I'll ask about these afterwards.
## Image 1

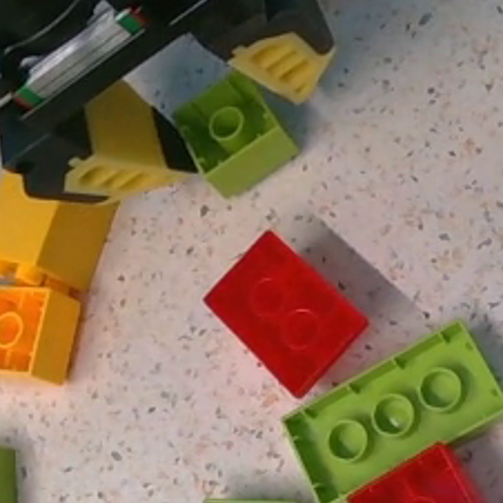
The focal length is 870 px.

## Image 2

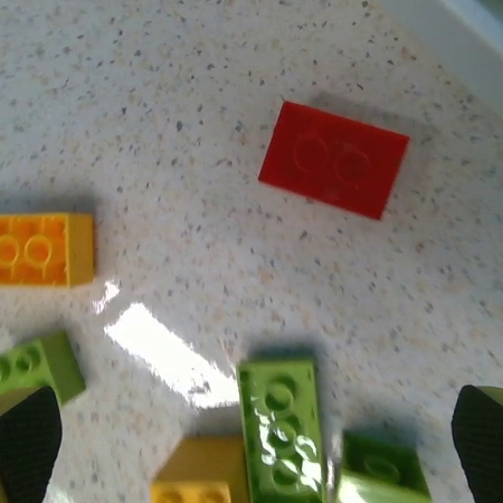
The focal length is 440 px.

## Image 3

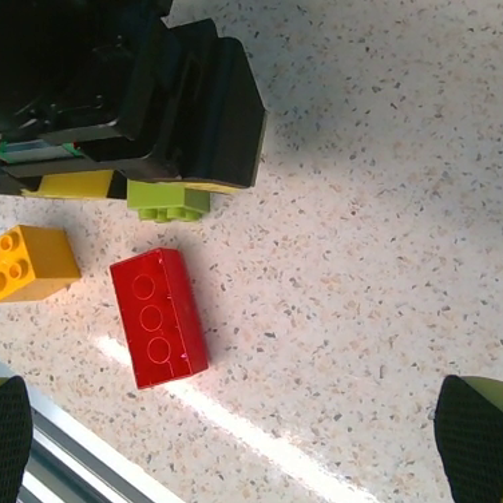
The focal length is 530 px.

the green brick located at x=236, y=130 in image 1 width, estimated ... 3 cm
